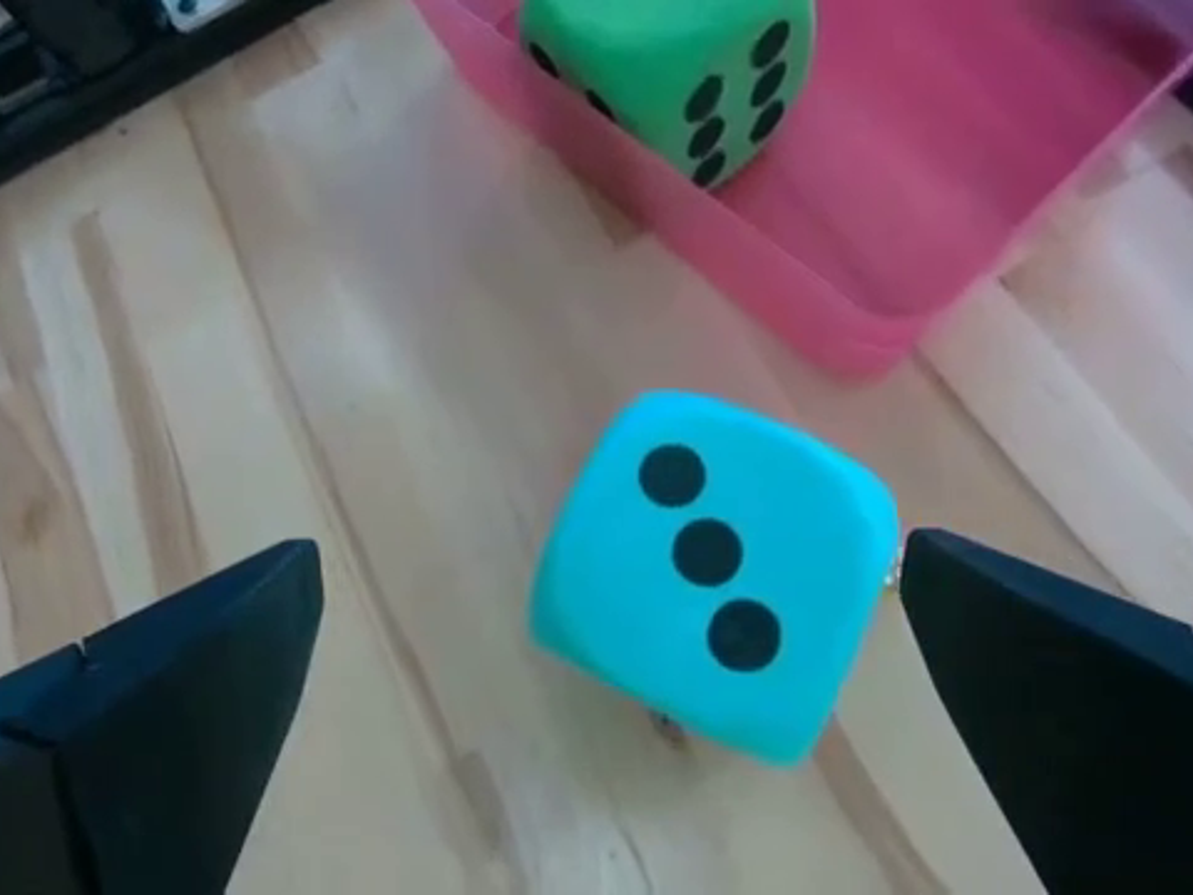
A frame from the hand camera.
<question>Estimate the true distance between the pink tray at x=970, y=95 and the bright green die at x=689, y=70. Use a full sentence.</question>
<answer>The vector from the pink tray at x=970, y=95 to the bright green die at x=689, y=70 has a length of 14 centimeters.</answer>
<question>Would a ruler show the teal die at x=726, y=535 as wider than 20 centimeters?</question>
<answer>no</answer>
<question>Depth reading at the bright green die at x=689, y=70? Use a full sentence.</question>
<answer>The camera's distance to the bright green die at x=689, y=70 comes out to 25 centimeters.</answer>
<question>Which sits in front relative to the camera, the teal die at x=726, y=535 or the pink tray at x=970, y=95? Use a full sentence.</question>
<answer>The nearer to the camera, of the teal die at x=726, y=535 and the pink tray at x=970, y=95, is the teal die.</answer>
